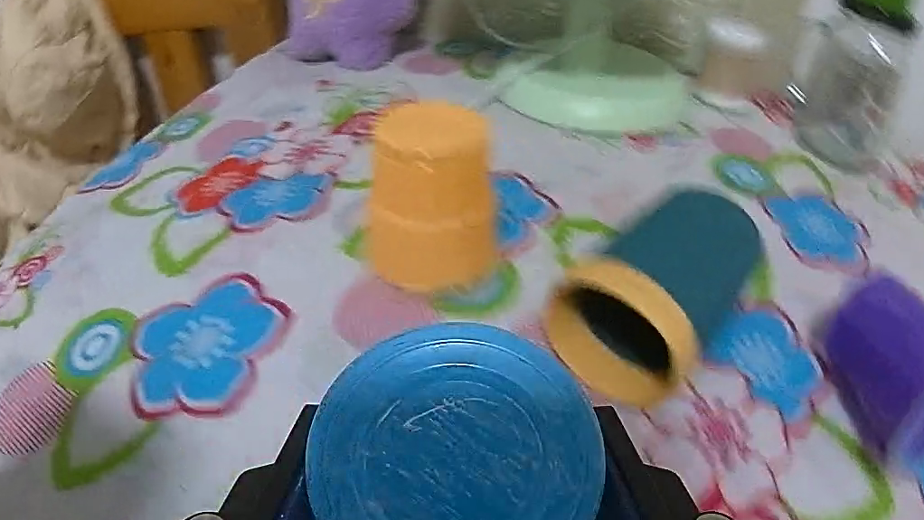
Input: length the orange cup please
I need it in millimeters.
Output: 91 millimetres
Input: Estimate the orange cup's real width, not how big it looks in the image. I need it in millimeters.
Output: 57 millimetres
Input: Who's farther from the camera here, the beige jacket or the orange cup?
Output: the beige jacket
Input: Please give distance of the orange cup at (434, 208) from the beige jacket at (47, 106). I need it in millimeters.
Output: 602 millimetres
